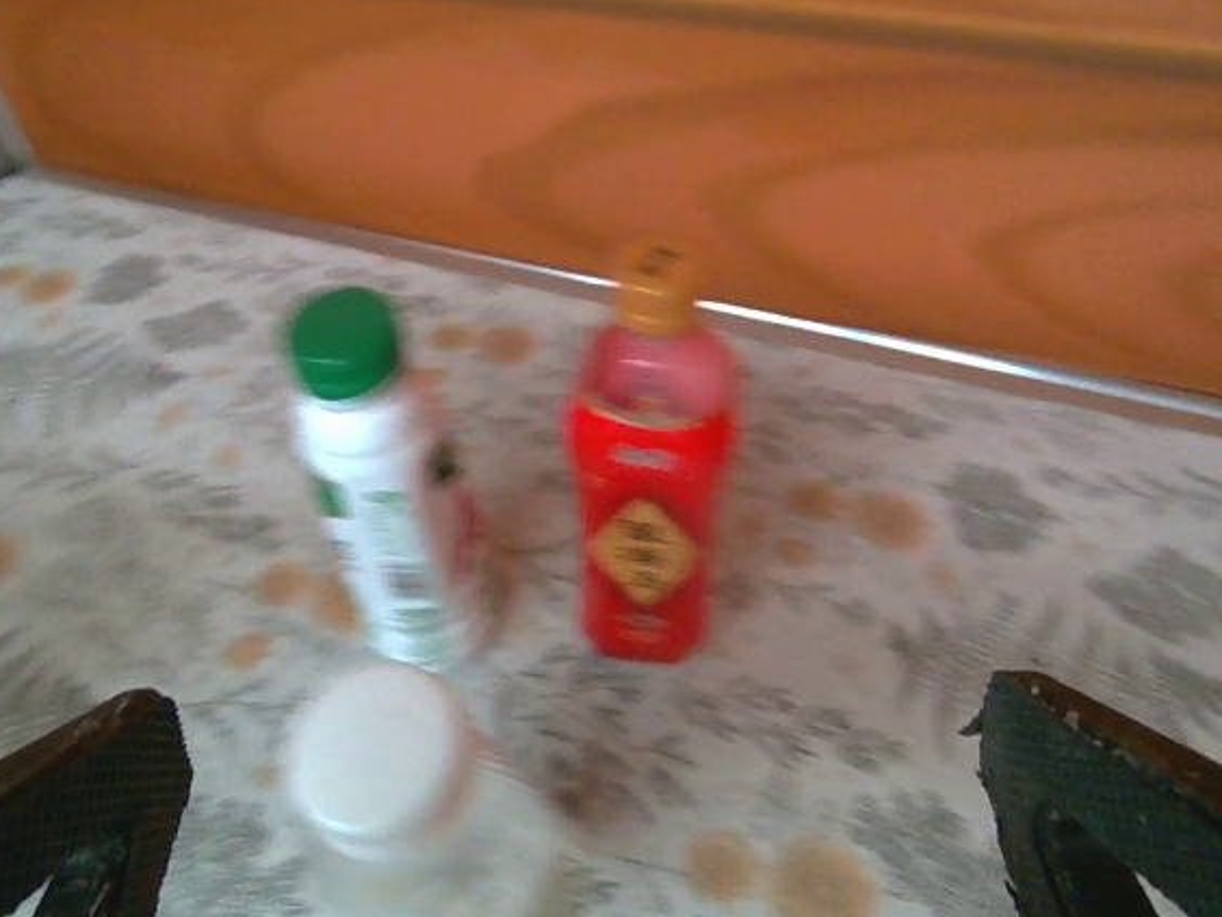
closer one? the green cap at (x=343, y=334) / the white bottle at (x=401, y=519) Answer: The green cap, I think.
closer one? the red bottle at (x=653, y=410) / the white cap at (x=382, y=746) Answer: The white cap, I think.
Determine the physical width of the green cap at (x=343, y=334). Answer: Maybe 3.5 cm.
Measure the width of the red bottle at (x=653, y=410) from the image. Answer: The red bottle at (x=653, y=410): about 5.4 cm.
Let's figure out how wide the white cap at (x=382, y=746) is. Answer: My estimate is 3.7 cm.
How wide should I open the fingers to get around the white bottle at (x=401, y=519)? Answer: It's about 5.2 cm across.
